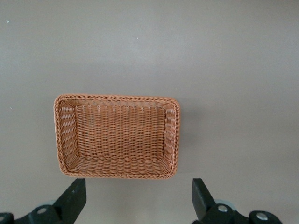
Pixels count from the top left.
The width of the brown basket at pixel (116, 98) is 9.4 inches.
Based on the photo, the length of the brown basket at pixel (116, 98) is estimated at 13.5 inches.
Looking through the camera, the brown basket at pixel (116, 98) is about 19.1 inches away.
